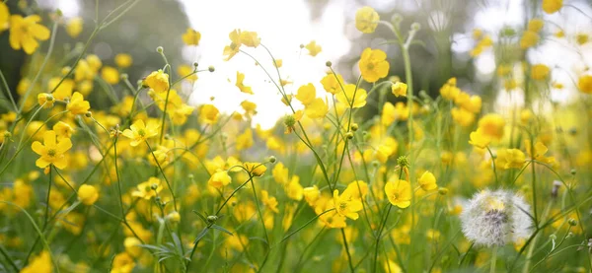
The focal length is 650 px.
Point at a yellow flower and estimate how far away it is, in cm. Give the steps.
Location: (27, 33)
Edges: (10, 32), (50, 34)
Span in pixels = √((50 - 10)² + (34 - 32)²) = 40 px
Physical span ≈ 2.6 cm
Distance from the camera = focal length · physical span / span in pixels = 650 · 2.6 / 40 = 42.2 cm
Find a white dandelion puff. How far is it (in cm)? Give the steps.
Location: (496, 218)
Edges: (461, 220), (530, 217)
Span in pixels = √((530 - 461)² + (220 - 217)²) = 69 px
Physical span ≈ 4.0 cm
Distance from the camera = focal length · physical span / span in pixels = 650 · 4.0 / 69 = 37.7 cm
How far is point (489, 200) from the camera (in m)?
0.38
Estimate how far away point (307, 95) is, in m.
0.37
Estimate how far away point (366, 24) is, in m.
0.40
